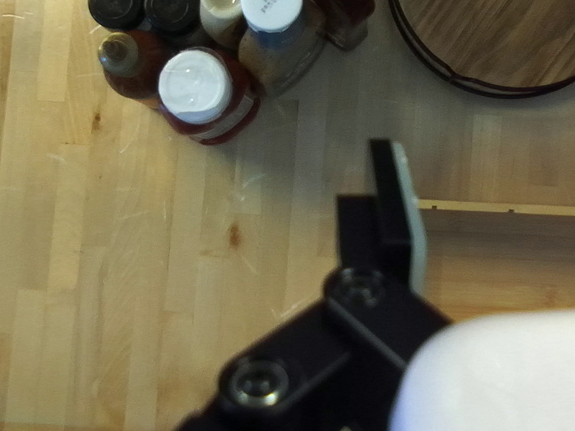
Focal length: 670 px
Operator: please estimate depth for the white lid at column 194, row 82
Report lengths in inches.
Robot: The white lid at column 194, row 82 has a depth from the camera of 19.4 inches.
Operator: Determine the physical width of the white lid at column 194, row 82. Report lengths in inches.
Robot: The white lid at column 194, row 82 is approximately 2.2 inches in width.
